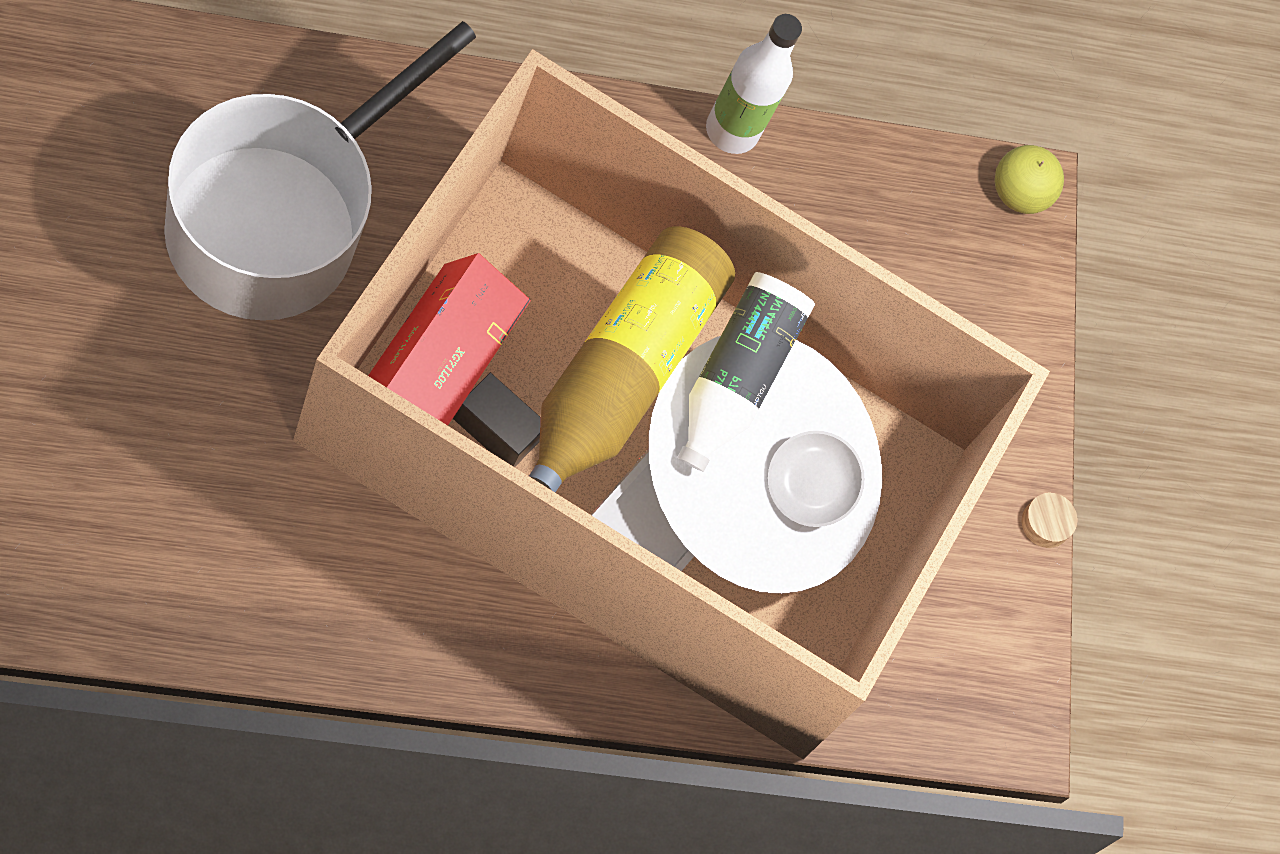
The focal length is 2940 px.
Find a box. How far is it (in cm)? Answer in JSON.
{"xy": [451, 336], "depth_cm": 291.4}
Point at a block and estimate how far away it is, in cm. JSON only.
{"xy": [499, 420], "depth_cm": 293.3}
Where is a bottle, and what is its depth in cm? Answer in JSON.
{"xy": [754, 88], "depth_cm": 302.2}
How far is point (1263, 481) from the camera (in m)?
3.954
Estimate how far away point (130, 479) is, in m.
2.885
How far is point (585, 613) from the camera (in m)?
2.908
